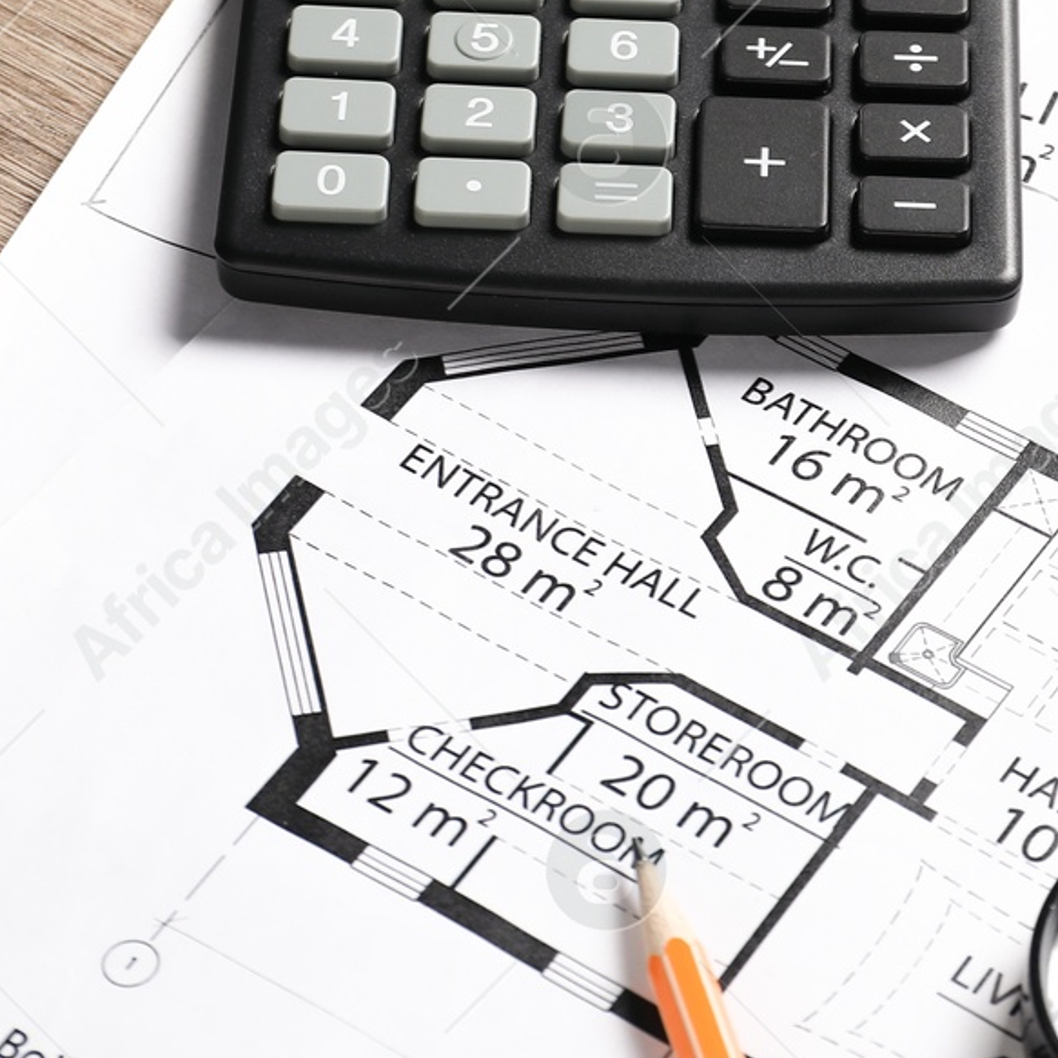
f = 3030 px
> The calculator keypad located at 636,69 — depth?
404 mm, roughly.
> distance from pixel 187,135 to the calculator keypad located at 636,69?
It comes to 64 mm.
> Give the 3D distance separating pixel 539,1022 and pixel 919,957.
Around 47 mm.
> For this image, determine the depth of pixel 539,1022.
Looks like 366 mm.
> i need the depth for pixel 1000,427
Maybe 400 mm.
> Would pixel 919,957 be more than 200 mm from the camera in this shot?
yep
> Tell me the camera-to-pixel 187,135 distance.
The depth is 416 mm.
